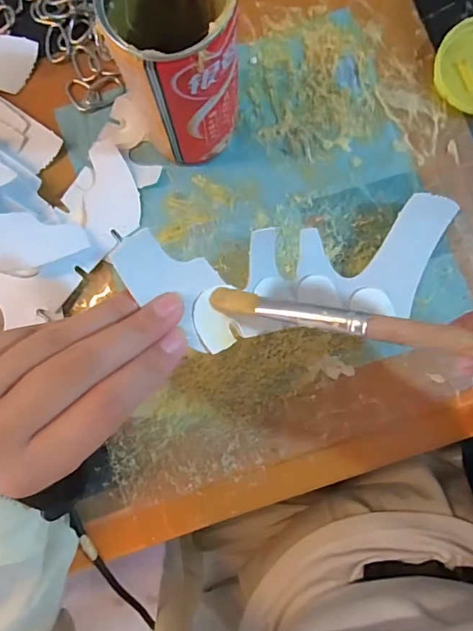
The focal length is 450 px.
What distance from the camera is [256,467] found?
0.978 ft

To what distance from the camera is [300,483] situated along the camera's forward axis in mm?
299

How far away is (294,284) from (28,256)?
17.3cm

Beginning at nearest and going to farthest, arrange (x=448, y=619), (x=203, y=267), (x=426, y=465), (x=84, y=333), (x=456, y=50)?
(x=84, y=333) → (x=203, y=267) → (x=448, y=619) → (x=456, y=50) → (x=426, y=465)

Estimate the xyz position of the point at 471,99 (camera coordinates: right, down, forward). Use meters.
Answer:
(0.156, -0.144, 0.309)

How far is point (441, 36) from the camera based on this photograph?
1.024 feet

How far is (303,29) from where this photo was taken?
318 millimetres

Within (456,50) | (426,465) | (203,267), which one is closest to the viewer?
(203,267)

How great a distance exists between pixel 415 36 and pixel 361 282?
0.182 metres

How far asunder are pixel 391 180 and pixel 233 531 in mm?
354

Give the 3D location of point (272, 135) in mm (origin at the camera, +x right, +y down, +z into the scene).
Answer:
(25, -126, 314)

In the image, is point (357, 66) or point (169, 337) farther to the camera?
point (357, 66)

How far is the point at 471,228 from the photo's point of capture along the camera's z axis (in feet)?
0.996

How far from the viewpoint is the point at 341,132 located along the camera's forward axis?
31.1 cm

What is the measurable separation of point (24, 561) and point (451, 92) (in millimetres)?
396

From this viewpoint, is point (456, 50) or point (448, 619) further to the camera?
point (456, 50)

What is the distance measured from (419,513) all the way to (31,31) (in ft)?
1.571

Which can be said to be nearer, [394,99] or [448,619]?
[448,619]

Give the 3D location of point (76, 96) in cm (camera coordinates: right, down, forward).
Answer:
(-11.7, -16.0, 31.8)

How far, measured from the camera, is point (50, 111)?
0.316 m

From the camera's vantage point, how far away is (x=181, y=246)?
310 mm

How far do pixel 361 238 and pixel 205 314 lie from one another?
15.2 centimetres

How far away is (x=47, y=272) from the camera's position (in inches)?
11.72
